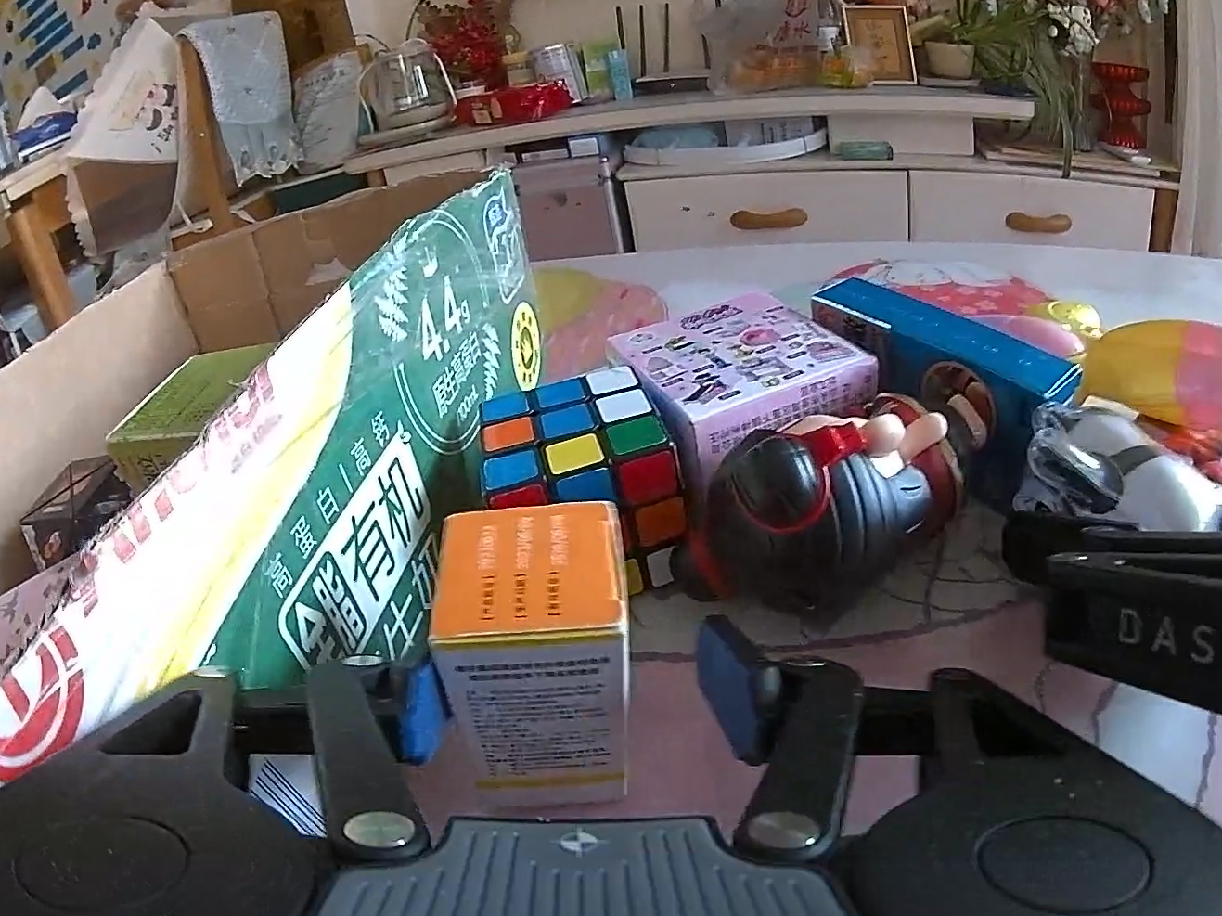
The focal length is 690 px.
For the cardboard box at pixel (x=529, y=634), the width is 3.1cm.
